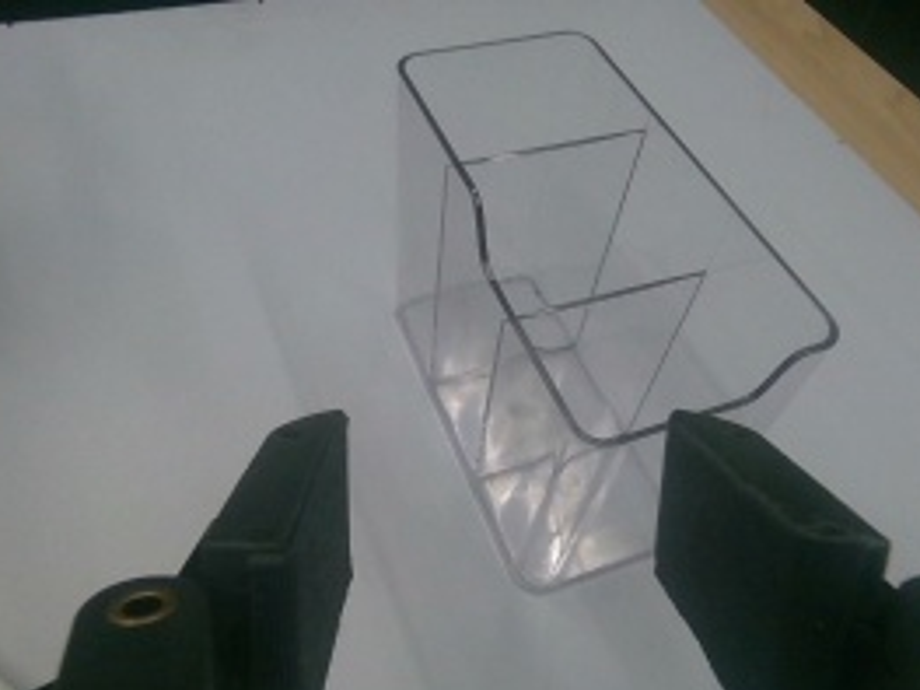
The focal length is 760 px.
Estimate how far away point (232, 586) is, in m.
0.069
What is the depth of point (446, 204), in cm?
20.5
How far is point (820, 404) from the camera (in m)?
0.285
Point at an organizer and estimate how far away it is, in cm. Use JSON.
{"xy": [561, 229], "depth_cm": 24.7}
